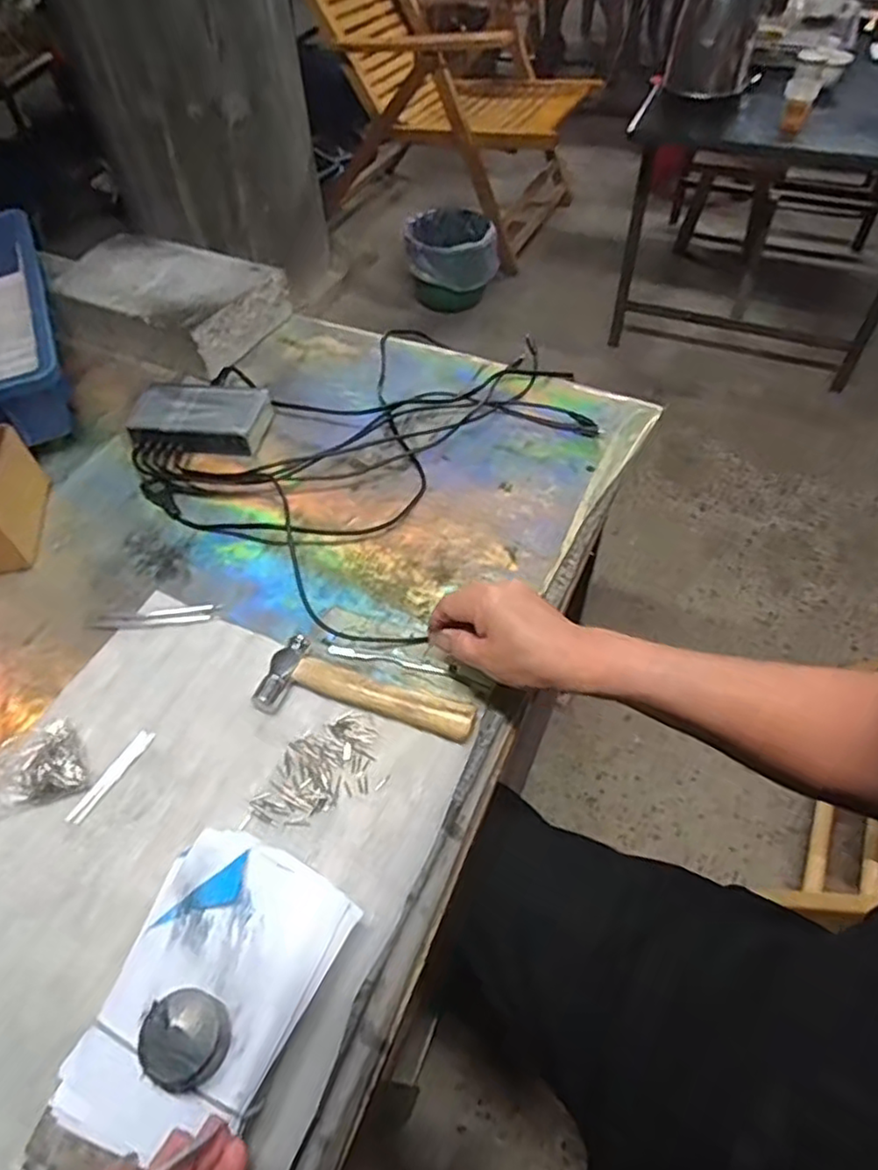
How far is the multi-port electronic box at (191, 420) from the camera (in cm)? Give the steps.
Endpoints: (130, 413), (270, 424)
Real size ≈ 14.0 cm
Size in pixels = √((270 − 130)² + (424 − 413)²) = 140 px
Focal length ≈ 670 px
Distance = focal length × real size ÷ size in pixels = 670 × 14.0 ÷ 140 = 67.0 cm
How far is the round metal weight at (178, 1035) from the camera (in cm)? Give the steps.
Endpoints: (184, 987), (184, 1094)
Real size ≈ 5.2 cm
Size in pixels = 1094 − 987 = 107 px
Distance = focal length × real size ÷ size in pixels = 670 × 5.2 ÷ 107 = 32.6 cm
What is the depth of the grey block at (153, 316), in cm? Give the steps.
Endpoints: (44, 258), (287, 319)
Real size ≈ 29.7 cm
Size in pixels = √((287 − 44)² + (319 − 258)²) = 251 px
Distance = focal length × real size ÷ size in pixels = 670 × 29.7 ÷ 251 = 79.3 cm
